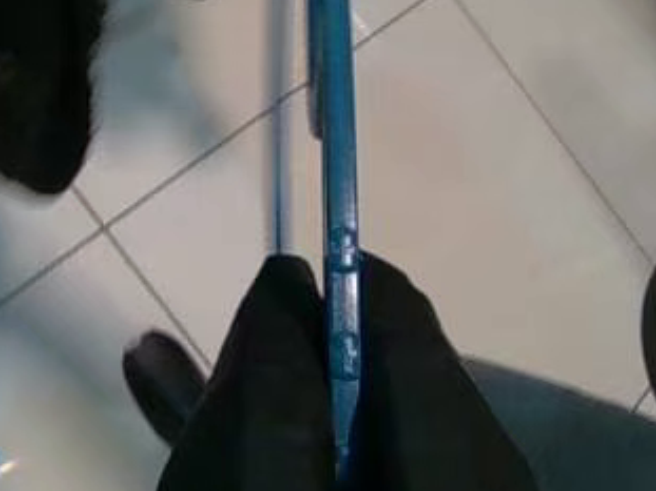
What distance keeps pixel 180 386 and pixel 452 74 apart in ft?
1.703

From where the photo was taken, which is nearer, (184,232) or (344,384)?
(344,384)

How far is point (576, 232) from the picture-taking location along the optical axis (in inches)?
42.86

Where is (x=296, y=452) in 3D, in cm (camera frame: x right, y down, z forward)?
(-0.3, 1.7, 7.1)

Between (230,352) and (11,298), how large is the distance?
725mm

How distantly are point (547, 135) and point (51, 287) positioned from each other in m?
0.648

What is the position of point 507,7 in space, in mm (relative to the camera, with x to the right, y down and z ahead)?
(232, -311, 1113)

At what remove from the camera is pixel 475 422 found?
7.2 centimetres

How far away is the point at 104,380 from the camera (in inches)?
30.67

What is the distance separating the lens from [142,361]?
2.567 ft

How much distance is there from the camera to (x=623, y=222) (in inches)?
44.45

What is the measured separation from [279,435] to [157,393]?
72.2 centimetres

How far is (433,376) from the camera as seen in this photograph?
0.075m

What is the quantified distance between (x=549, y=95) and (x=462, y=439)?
43.29 inches

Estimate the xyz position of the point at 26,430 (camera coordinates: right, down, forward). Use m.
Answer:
(-0.263, 0.162, 0.741)

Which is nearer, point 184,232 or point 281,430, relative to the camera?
point 281,430

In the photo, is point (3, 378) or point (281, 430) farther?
point (3, 378)

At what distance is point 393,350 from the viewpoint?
7.7 cm

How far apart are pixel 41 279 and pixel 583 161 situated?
0.699m

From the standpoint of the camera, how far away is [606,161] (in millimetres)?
1139

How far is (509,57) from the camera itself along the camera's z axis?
1.096 meters
